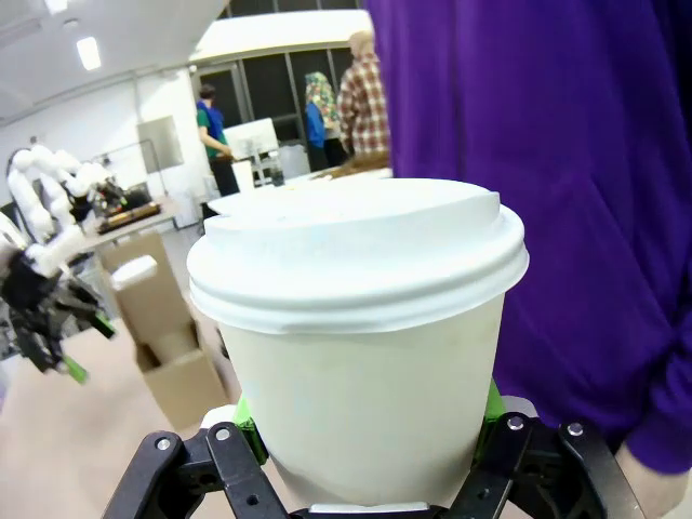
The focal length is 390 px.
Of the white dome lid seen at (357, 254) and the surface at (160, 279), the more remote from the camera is the surface at (160, 279).
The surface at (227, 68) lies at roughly 5.399 m from the camera.
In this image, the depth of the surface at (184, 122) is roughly 5.443 m.
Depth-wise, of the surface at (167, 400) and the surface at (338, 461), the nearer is the surface at (338, 461).
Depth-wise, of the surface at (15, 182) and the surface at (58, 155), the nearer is the surface at (15, 182).
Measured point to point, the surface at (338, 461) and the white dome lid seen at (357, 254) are 0.051 m apart.
